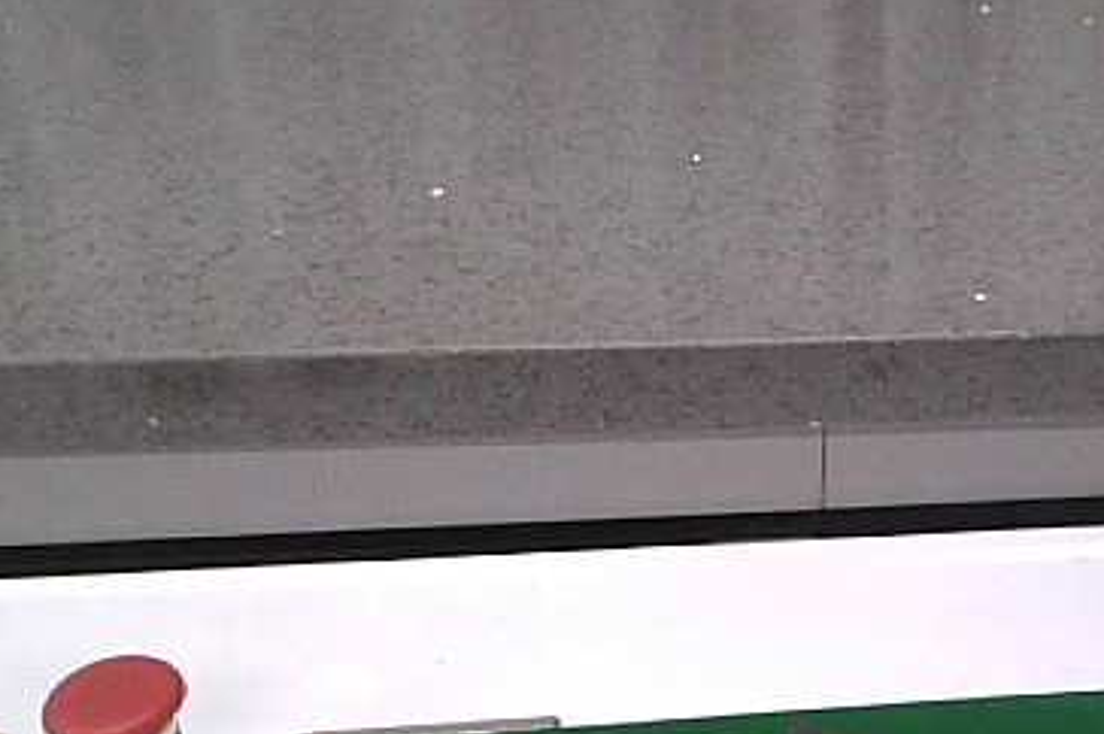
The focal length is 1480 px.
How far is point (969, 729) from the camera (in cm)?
42.8
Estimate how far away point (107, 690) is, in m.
0.432
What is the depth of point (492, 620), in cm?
57.7
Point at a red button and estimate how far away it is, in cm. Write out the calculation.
Position in the image: (110, 705)
Edge pixels: (47, 705), (180, 705)
Apparent size = 180 - 47 = 133 px
Physical size ≈ 3.6 cm
Depth = focal length · physical size / apparent size = 1480 · 3.6 / 133 = 40.1 cm
